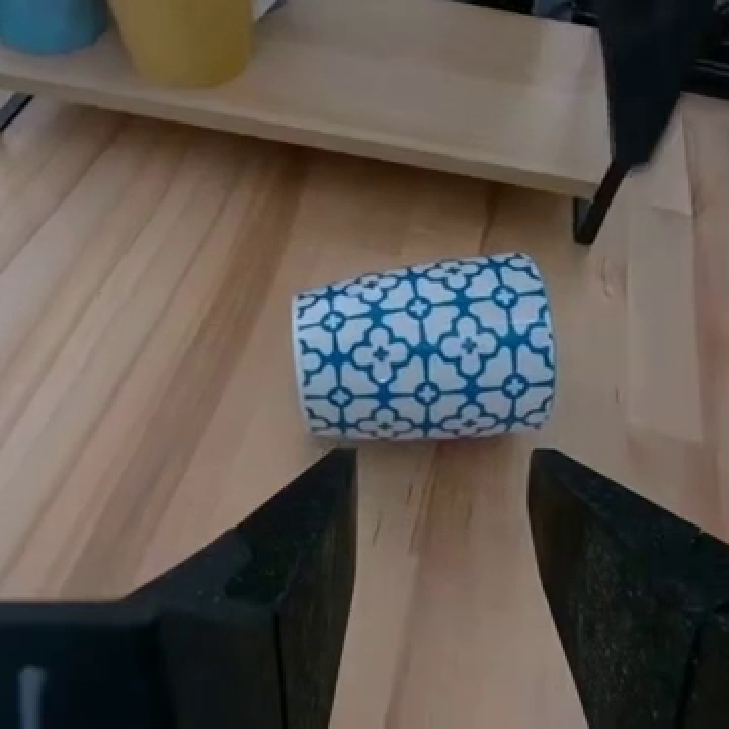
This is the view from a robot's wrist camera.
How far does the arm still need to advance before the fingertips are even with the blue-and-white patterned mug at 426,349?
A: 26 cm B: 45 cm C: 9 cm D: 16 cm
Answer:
D: 16 cm
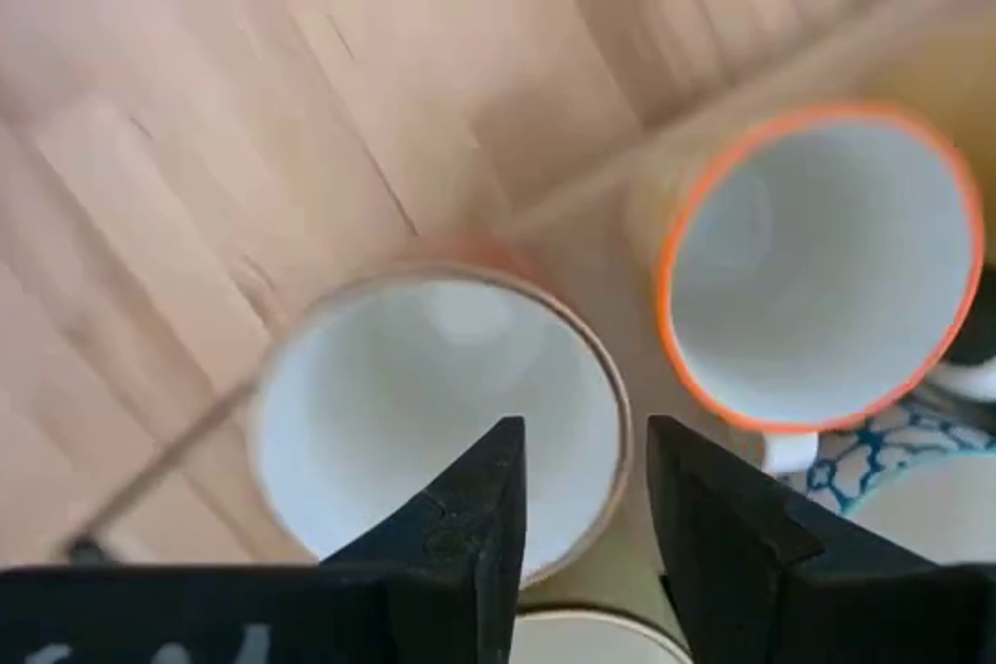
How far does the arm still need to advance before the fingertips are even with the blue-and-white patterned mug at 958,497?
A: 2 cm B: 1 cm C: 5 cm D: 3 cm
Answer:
C: 5 cm
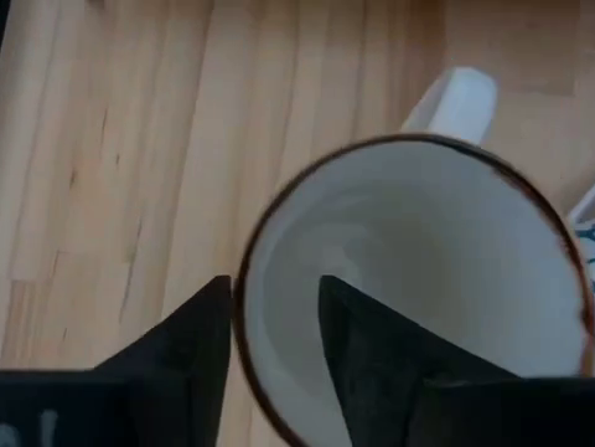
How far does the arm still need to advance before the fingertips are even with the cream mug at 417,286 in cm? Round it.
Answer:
1 cm.
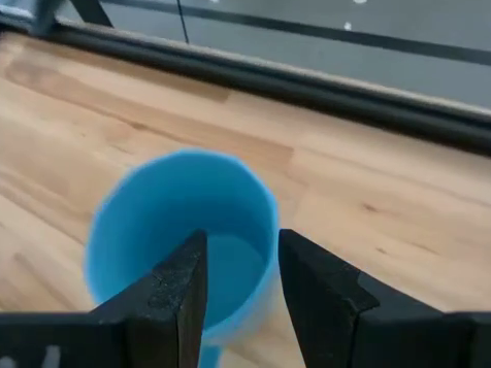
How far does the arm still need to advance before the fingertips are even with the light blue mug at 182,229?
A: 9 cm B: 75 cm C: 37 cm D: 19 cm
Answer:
A: 9 cm
